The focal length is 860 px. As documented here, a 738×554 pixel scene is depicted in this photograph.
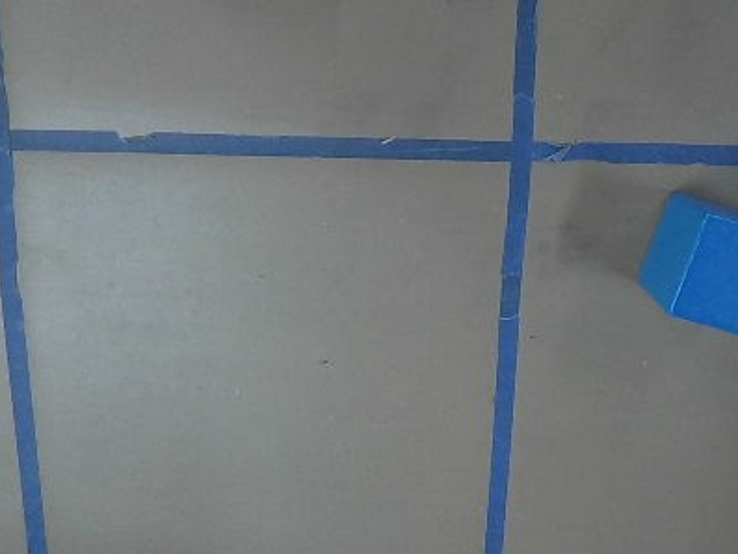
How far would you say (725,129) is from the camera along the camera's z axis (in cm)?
40.5

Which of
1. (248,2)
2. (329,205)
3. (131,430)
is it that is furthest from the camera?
(131,430)

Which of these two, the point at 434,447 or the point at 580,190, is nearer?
the point at 580,190

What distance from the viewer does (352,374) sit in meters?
0.444

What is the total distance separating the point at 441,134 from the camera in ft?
1.340

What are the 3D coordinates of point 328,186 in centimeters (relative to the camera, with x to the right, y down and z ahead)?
(-2.0, -4.3, 41.7)

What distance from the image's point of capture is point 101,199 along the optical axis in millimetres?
421

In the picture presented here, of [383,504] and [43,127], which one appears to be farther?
[383,504]

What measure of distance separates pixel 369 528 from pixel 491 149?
214mm

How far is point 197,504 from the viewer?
467mm

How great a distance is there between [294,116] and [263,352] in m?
0.120

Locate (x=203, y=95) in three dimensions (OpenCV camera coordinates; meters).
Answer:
(-0.077, -0.084, 0.406)

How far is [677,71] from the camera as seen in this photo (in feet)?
1.306

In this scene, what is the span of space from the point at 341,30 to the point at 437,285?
13.1cm

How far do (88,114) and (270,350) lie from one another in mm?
142

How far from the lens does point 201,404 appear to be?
1.476 feet

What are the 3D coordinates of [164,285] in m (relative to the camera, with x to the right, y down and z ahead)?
(-0.101, 0.004, 0.432)

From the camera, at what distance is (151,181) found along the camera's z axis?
41.8 cm

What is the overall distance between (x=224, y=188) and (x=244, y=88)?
0.049 metres

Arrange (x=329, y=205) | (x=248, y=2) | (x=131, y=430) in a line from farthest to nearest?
(x=131, y=430), (x=329, y=205), (x=248, y=2)

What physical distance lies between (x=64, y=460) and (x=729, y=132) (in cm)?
37.4

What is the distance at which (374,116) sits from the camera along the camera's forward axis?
0.407 m
